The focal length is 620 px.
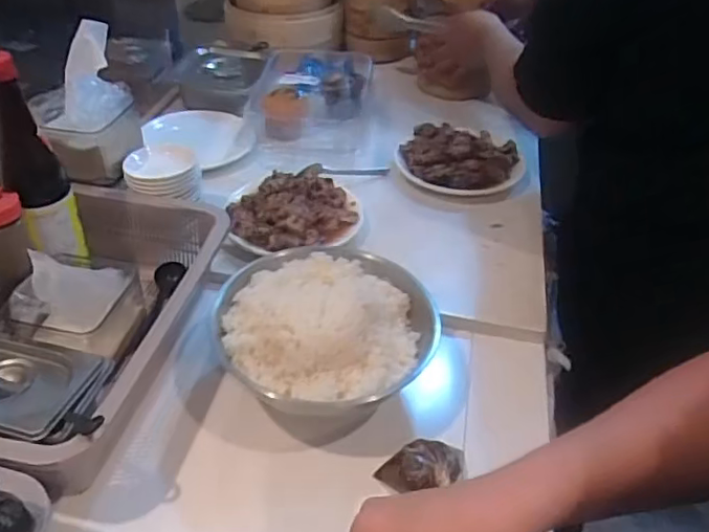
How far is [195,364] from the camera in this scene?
69.2 cm

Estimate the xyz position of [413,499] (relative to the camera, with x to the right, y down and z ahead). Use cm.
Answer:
(3.2, 13.3, 35.4)

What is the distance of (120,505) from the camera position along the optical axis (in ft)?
1.822

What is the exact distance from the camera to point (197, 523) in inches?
21.42

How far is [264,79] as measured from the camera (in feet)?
3.495

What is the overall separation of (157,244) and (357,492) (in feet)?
1.357

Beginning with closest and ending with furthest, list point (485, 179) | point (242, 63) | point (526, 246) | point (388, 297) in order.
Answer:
1. point (388, 297)
2. point (526, 246)
3. point (485, 179)
4. point (242, 63)

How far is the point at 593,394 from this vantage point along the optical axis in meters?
0.922

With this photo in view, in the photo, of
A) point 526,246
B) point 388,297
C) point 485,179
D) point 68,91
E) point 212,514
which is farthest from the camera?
point 485,179

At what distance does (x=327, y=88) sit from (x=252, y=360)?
62.2 centimetres

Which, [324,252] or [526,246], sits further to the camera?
[526,246]

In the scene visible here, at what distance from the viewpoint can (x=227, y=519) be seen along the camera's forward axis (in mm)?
551

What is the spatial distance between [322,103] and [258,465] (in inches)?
26.62

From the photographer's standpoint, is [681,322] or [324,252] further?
[681,322]

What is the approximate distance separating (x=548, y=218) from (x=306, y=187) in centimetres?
41.7

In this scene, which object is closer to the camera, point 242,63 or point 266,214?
point 266,214

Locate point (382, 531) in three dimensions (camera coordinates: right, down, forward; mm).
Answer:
(14, 145, 337)

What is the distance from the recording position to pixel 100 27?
0.759 metres

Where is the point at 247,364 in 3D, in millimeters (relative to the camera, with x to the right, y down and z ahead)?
(-108, 99, 609)

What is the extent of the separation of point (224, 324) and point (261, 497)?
0.589 ft

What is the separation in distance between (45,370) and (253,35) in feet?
2.801

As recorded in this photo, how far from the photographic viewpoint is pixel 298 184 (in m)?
0.875

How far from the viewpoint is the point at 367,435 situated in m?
0.632
